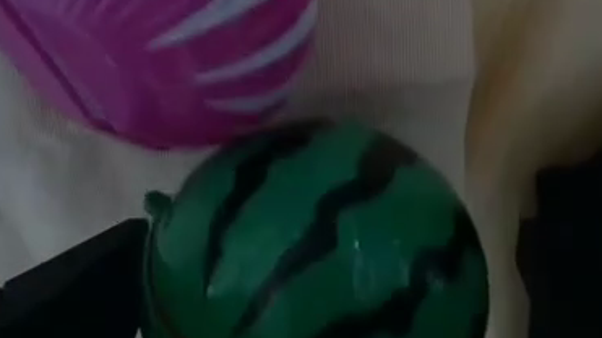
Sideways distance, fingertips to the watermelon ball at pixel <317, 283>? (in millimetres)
I'd say 6 mm left.
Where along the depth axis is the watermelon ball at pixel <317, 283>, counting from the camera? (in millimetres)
The watermelon ball at pixel <317, 283> sits about 80 mm away.
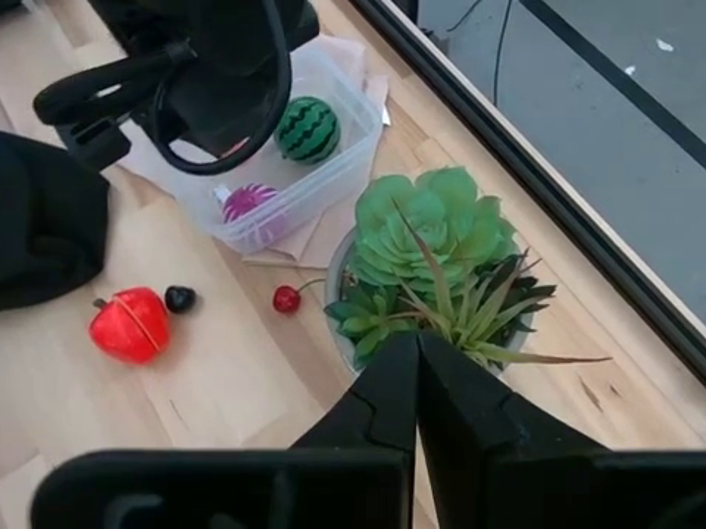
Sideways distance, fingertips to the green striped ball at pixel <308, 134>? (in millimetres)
I'd say 70 mm left.
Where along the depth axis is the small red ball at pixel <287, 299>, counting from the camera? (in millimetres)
The small red ball at pixel <287, 299> sits about 406 mm away.
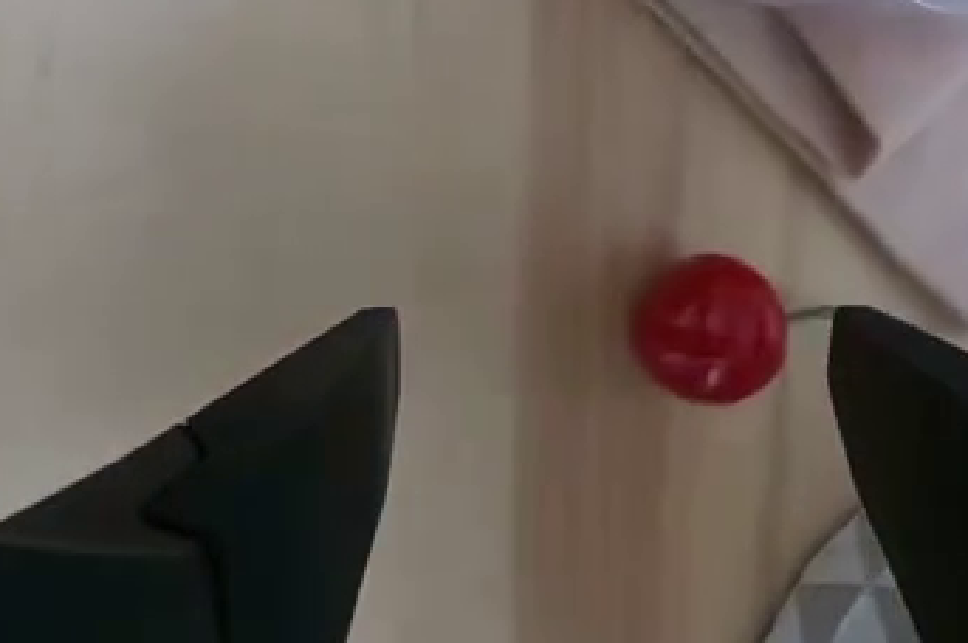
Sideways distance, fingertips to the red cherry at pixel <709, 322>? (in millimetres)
I'd say 13 mm right.
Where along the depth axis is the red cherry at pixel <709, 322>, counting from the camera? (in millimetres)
The red cherry at pixel <709, 322> sits about 136 mm away.
